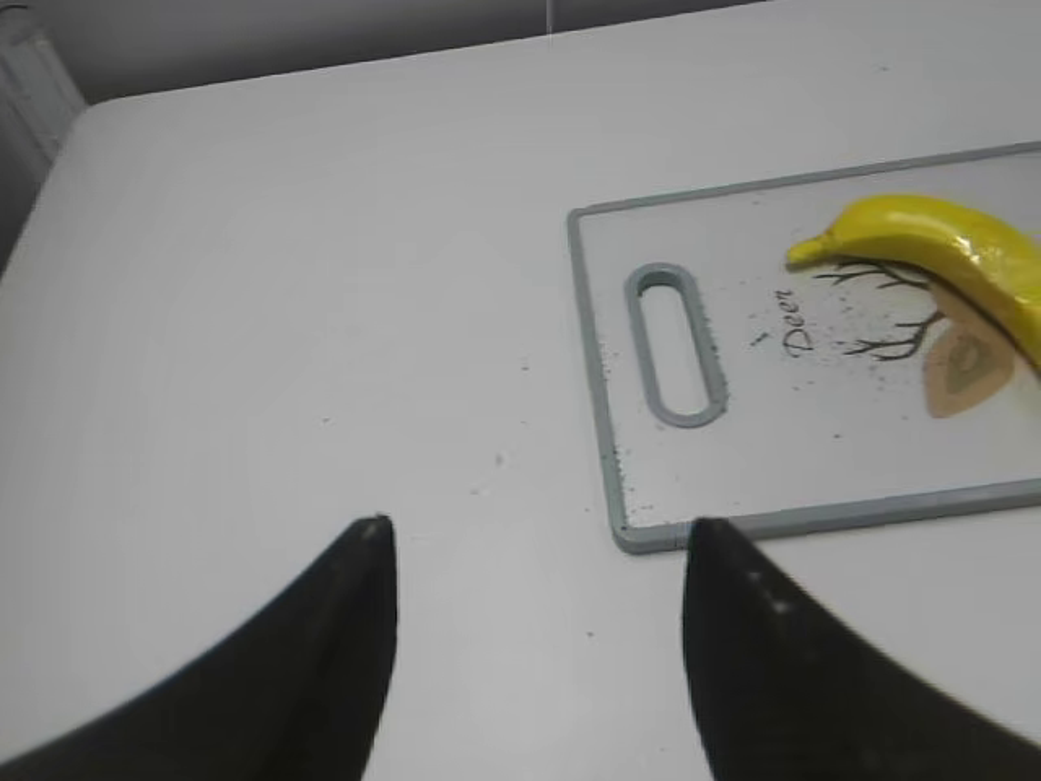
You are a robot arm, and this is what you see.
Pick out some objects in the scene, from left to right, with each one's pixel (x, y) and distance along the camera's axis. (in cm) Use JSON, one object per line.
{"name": "white cutting board", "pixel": [807, 422], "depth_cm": 39.3}
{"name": "yellow banana", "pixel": [996, 266], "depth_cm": 40.0}

